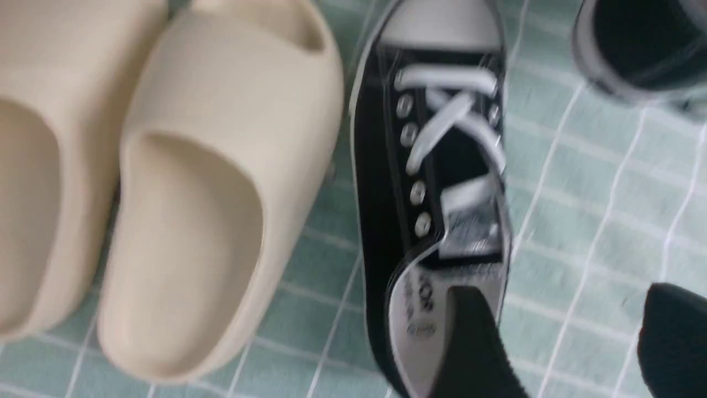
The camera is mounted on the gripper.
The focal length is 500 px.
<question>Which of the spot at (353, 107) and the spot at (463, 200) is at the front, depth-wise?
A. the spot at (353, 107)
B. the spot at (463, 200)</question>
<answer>B</answer>
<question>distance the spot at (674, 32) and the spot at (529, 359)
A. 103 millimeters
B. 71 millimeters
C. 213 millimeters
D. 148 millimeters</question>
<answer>C</answer>
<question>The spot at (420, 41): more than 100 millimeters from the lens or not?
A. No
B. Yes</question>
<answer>B</answer>
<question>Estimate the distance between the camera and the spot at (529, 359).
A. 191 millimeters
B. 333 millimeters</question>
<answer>B</answer>
